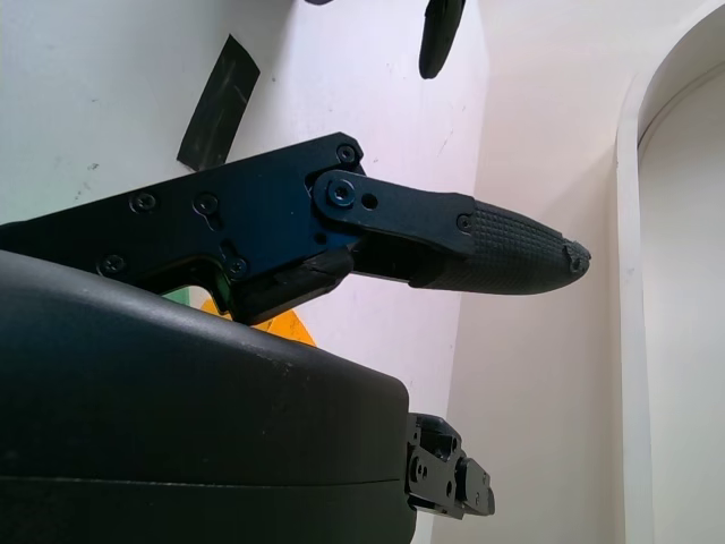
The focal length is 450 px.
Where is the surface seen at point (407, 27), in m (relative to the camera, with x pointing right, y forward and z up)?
(0.038, 0.474, 0.263)

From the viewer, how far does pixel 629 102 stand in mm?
717

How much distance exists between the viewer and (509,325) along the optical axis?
736 mm

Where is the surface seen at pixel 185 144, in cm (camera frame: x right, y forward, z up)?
(-8.9, 21.1, 6.1)

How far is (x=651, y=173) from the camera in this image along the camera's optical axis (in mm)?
769

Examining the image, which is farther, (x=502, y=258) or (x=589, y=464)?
(x=589, y=464)

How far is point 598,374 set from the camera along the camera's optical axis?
688mm

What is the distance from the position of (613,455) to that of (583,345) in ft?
0.539

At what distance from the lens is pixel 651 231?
2.432ft

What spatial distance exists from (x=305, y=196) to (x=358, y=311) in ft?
1.045

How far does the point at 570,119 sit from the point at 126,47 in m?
0.842

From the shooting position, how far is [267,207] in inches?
3.35

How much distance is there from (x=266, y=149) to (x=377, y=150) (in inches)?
6.86

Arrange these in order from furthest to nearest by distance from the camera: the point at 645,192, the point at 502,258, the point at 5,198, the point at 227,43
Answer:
1. the point at 645,192
2. the point at 227,43
3. the point at 5,198
4. the point at 502,258

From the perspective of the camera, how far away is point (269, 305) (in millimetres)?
85

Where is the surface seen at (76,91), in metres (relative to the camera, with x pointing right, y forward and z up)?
(-0.110, 0.165, 0.068)

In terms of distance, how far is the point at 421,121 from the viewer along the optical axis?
531 mm

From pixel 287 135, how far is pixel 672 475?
0.699 metres

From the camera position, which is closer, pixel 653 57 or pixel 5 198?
pixel 5 198

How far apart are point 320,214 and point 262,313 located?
0.022 m

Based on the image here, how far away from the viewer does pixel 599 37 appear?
33.55 inches

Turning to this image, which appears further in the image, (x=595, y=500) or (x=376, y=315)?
(x=595, y=500)

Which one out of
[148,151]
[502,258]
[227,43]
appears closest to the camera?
[502,258]
